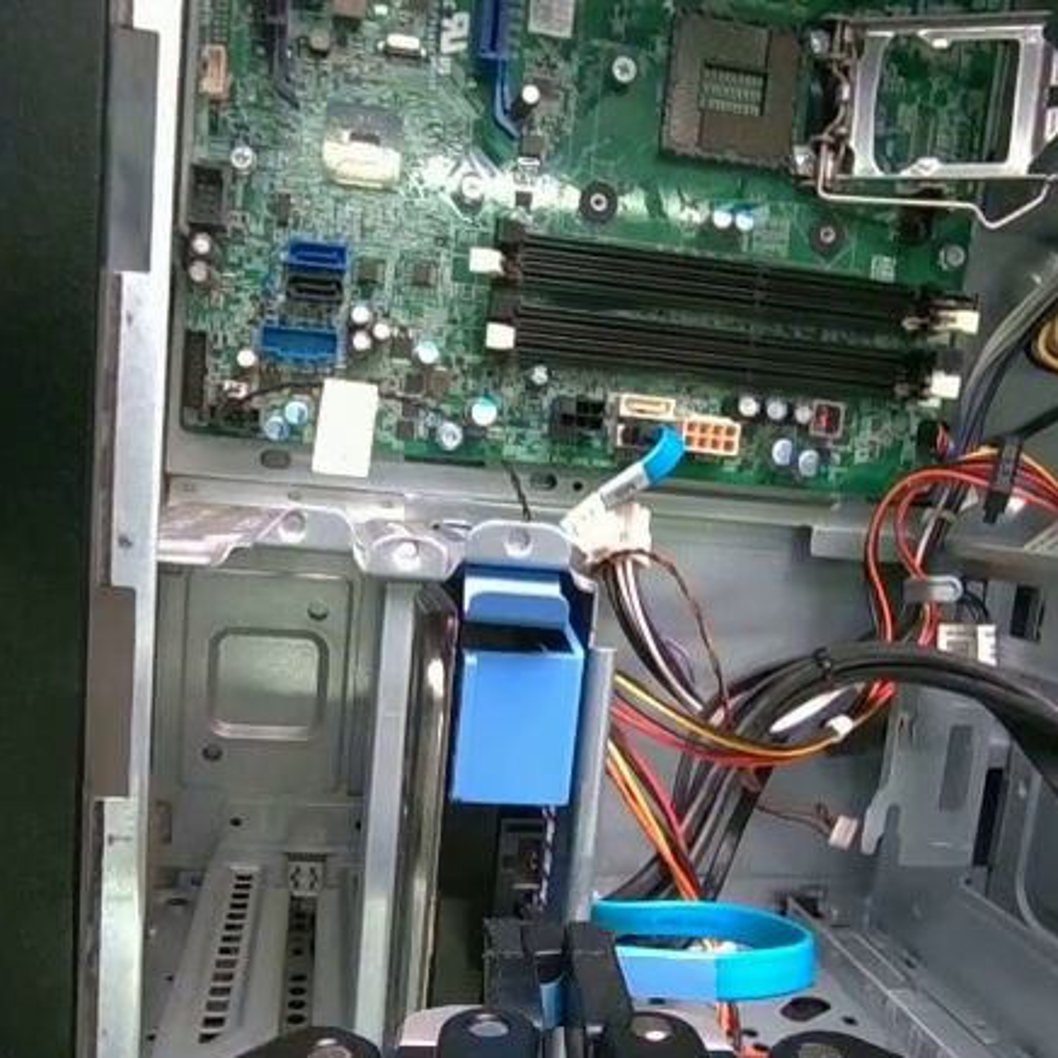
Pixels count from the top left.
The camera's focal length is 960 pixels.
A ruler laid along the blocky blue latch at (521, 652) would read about 0.041 m.
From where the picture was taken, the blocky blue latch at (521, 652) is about 0.162 m away.
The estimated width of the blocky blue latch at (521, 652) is 0.021 m.
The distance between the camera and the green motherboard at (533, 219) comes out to 0.290 m.
